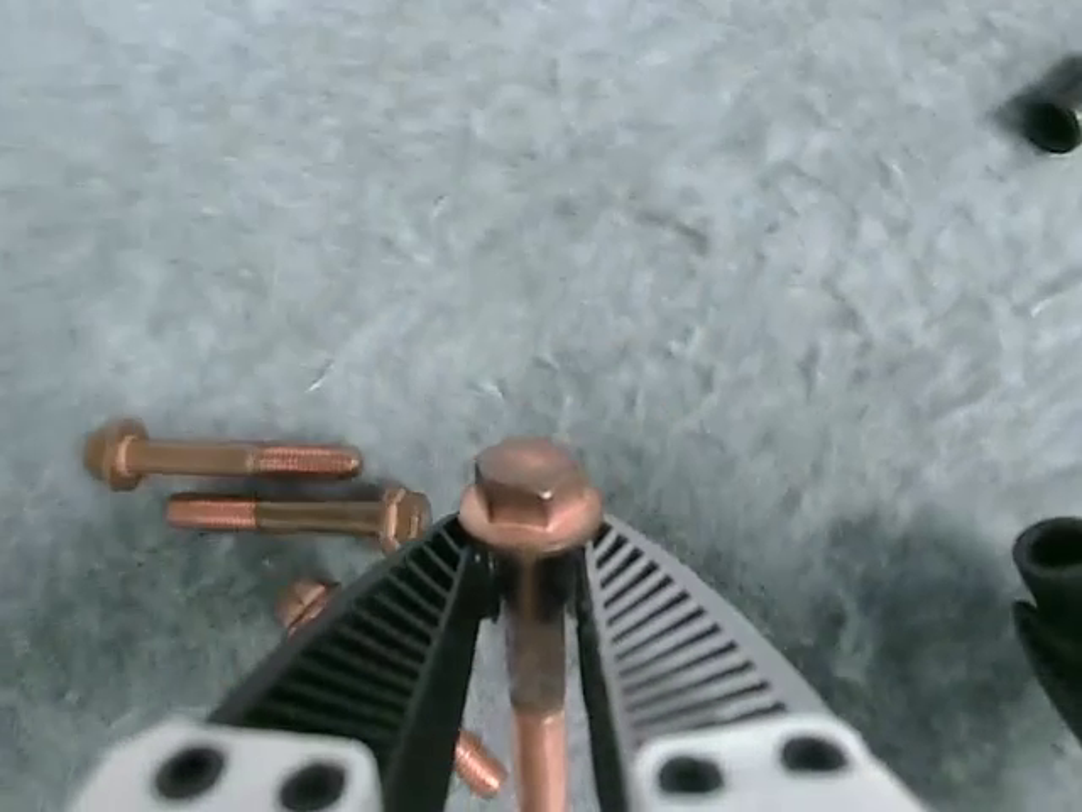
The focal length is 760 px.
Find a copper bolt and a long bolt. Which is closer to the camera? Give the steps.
Copper bolt: at (122, 455), depth ≈ 21.2 cm
Long bolt: at (531, 503), depth ≈ 10.9 cm
Compare the depths: 10.9 < 21.2
Answer: long bolt
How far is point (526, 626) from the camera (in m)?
0.121
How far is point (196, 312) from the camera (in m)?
0.230
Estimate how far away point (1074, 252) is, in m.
0.217
